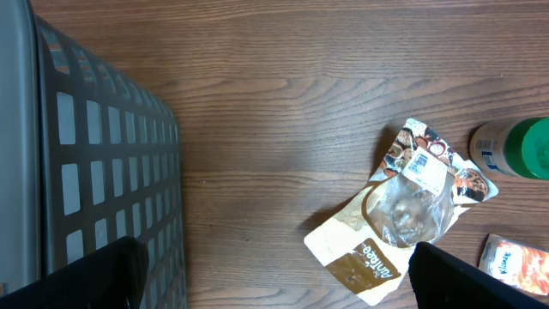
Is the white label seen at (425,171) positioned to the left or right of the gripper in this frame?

My answer: right.

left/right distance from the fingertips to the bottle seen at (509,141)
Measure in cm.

It's 24.9 cm right.

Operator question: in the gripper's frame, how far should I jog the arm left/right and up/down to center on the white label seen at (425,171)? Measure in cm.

You'd move 17.3 cm right and 8.4 cm down.

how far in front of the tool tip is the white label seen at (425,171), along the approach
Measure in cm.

Close to 20.8 cm.

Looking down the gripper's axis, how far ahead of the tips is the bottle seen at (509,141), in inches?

Close to 7.8 in.

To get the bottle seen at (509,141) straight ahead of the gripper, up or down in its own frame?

Move down.

